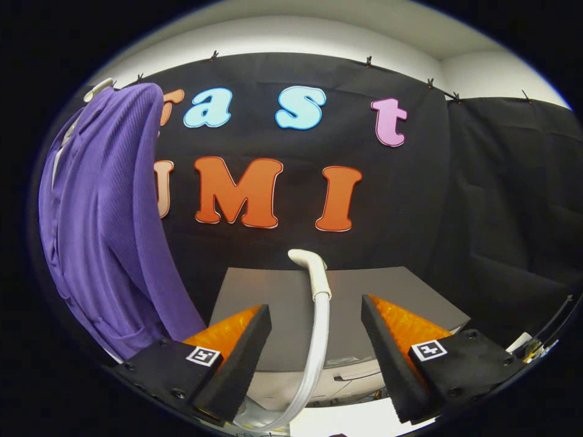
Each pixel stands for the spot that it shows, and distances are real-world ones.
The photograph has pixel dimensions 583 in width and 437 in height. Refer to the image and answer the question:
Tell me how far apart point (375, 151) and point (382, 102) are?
1.116 feet

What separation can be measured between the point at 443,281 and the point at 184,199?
144.5cm

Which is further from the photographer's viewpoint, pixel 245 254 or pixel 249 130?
pixel 245 254

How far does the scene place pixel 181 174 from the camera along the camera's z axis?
31.26 inches

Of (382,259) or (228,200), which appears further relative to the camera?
(382,259)

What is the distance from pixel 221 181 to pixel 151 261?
670 millimetres

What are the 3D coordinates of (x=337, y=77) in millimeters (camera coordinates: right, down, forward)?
(197, -838, 754)

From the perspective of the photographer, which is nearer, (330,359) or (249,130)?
(330,359)

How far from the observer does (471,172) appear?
2.376 feet

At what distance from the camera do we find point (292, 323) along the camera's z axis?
1.060 feet

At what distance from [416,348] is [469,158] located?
4.050 feet

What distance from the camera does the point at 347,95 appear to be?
0.78 meters

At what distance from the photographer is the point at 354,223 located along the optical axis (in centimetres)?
93.0

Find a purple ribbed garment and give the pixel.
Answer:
[106, 224]

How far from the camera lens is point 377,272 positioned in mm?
539

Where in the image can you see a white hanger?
(97,89)

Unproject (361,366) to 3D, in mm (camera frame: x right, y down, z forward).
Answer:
(101, 274, 216)

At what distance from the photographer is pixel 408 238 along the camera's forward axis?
3.129ft

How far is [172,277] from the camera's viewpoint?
252 mm
